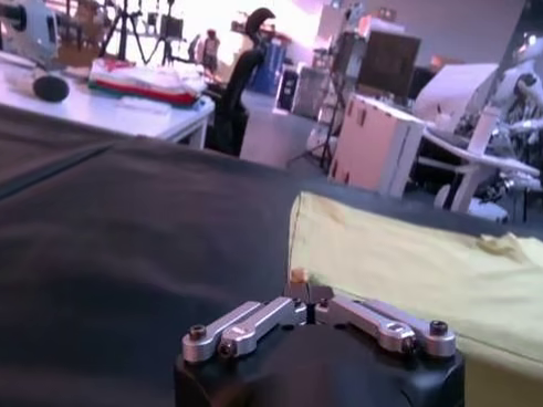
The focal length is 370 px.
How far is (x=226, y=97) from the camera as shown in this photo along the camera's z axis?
1877mm

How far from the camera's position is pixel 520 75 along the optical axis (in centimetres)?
256.0

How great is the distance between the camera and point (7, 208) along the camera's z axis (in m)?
0.393

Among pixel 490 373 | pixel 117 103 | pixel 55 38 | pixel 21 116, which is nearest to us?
pixel 490 373

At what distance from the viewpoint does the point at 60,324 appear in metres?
0.270

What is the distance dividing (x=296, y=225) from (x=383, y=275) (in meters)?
0.136

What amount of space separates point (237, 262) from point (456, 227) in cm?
44.1

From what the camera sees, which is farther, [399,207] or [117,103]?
[117,103]

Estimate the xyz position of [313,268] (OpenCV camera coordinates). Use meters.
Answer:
(0.048, 0.073, 0.411)

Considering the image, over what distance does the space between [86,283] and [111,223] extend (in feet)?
0.348

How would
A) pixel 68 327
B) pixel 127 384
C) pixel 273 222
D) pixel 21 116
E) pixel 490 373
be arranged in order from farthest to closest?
pixel 21 116, pixel 273 222, pixel 490 373, pixel 68 327, pixel 127 384

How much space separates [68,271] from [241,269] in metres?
0.157

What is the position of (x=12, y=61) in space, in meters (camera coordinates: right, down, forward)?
(-0.745, -0.410, 1.086)

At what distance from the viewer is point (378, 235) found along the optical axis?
1.724ft

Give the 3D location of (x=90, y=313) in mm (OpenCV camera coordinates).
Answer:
(-139, 84, 285)

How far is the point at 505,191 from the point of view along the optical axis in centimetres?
214.7

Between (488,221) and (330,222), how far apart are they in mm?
387

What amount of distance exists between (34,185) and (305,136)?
4.573 metres

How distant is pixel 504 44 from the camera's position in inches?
276.75

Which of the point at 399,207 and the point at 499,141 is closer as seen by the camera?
the point at 399,207

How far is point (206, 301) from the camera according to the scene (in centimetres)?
32.6

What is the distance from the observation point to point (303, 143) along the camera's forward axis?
14.842 ft

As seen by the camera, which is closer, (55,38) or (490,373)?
(490,373)
